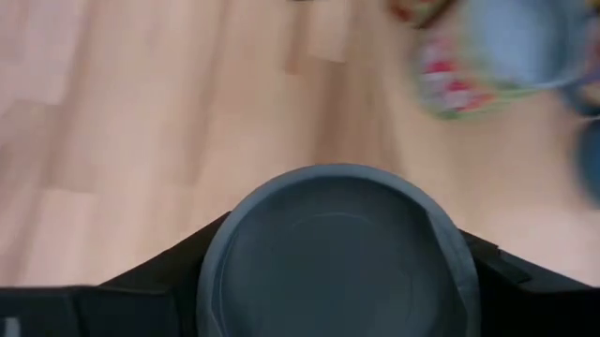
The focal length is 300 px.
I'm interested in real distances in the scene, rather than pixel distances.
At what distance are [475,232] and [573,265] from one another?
7.6cm

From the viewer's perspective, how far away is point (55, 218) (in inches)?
10.85

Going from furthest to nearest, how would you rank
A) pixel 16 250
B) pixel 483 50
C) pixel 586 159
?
1. pixel 16 250
2. pixel 586 159
3. pixel 483 50

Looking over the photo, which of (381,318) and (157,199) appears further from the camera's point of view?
(157,199)

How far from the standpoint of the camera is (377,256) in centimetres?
7.8

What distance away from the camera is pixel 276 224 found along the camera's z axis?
76mm

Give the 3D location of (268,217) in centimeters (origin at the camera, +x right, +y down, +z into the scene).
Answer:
(-0.7, 1.2, 7.5)

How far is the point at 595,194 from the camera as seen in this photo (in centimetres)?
20.7

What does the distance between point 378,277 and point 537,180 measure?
191 millimetres

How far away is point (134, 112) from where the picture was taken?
0.981 ft

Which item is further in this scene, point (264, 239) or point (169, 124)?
point (169, 124)

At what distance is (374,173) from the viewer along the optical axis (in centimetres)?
7.7

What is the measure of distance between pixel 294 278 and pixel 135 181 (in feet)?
0.877

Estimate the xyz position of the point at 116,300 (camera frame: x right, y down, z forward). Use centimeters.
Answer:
(-2.5, 1.8, 4.2)

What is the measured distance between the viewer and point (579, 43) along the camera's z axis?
151mm

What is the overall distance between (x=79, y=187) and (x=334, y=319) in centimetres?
29.9

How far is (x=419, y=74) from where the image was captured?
0.195 meters

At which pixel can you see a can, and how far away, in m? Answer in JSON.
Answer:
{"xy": [338, 248], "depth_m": 0.077}
